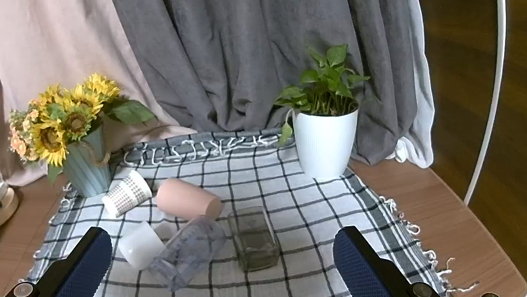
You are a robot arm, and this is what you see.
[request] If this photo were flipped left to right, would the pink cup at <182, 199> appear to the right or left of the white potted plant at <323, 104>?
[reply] right
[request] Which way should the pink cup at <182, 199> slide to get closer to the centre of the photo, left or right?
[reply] right
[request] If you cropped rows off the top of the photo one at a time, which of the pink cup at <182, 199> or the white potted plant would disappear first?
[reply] the white potted plant
